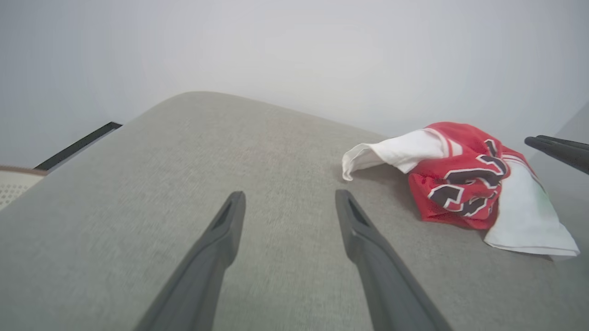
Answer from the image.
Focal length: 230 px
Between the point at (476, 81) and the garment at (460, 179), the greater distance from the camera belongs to the point at (476, 81).
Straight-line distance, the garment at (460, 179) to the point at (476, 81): sixteen inches.
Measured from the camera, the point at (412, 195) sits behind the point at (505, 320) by four inches.
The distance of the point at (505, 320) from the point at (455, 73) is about twenty inches.
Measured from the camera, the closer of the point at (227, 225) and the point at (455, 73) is the point at (227, 225).
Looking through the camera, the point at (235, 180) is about ten inches away.
